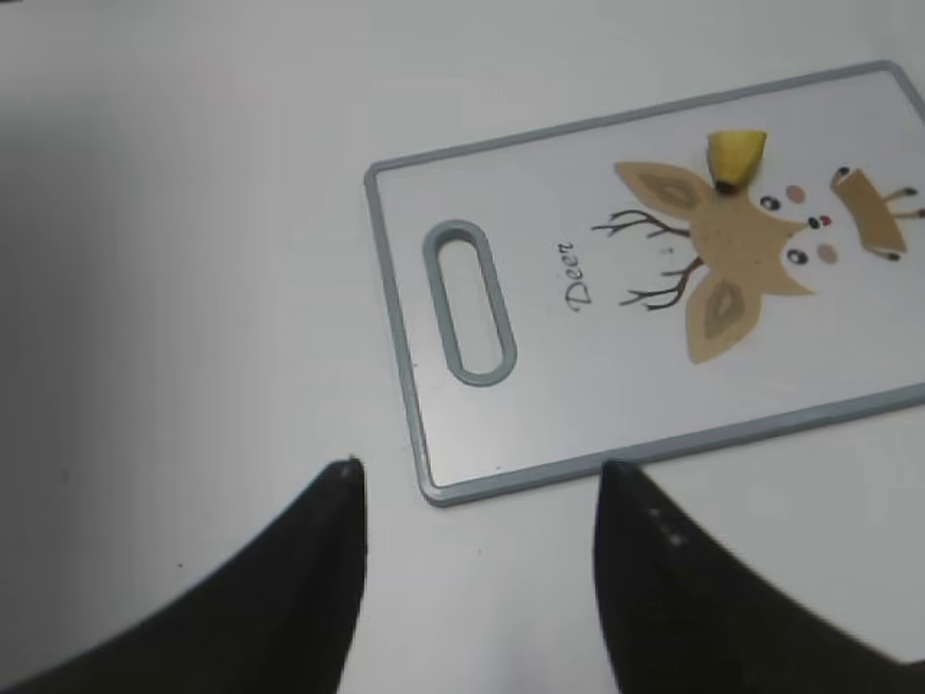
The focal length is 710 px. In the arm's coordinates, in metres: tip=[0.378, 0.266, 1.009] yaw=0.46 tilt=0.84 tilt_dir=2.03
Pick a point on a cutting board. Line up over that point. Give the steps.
Cutting board: pixel (476, 391)
Going straight down, the gripper lands at: (471, 632)
Offset right in the picture ≈ 0.003 m
Offset up in the picture ≈ 0.119 m
Picture right, in the arm's axes = (cos(yaw), sin(yaw)) = (cos(0.46), sin(0.46)) = (0.896, 0.444)
Picture up, in the arm's axes = (-sin(yaw), cos(yaw)) = (-0.444, 0.896)
Move = offset right × picture right + offset up × picture up = 0.003 × (0.896, 0.444) + 0.119 × (-0.444, 0.896) = (-0.050, 0.108) m
Target = tip + move = (0.378, 0.266) + (-0.050, 0.108) = (0.328, 0.374) m
Length of the move = √((-0.050)² + 0.108²) = 0.119 m
Already lined up (within 0.02 m)? 0.119 ≥ 0.02, so no
